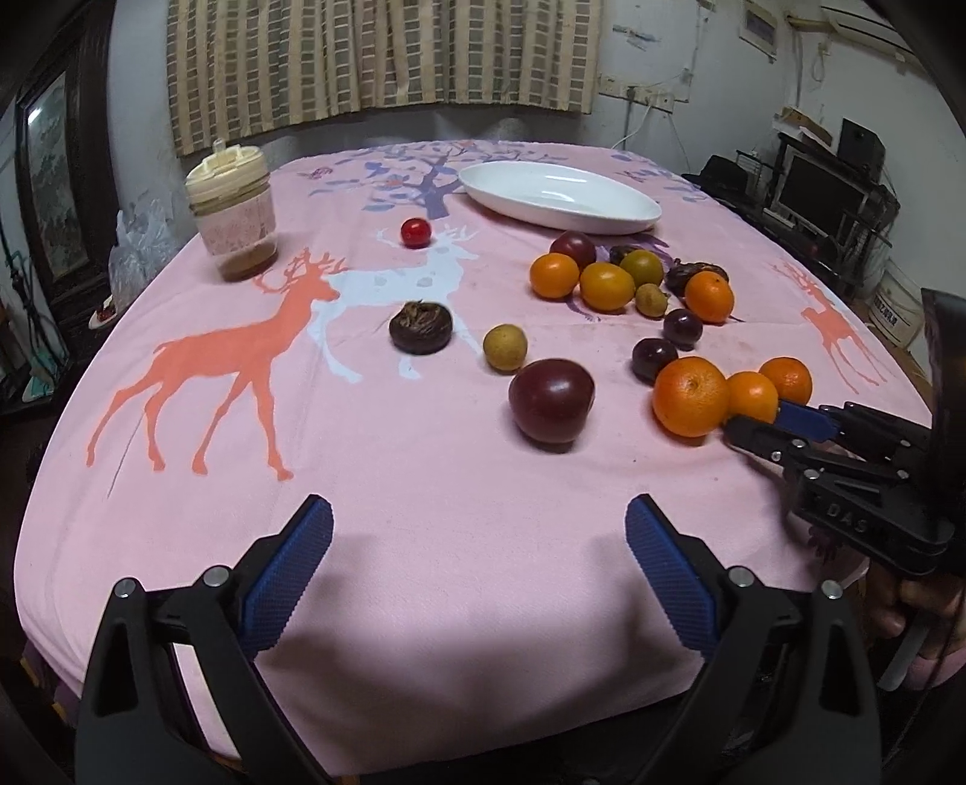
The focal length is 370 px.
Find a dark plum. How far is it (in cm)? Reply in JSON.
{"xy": [553, 399], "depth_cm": 15.8}
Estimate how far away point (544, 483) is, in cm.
16.0
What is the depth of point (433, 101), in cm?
85.6
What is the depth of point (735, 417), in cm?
16.7
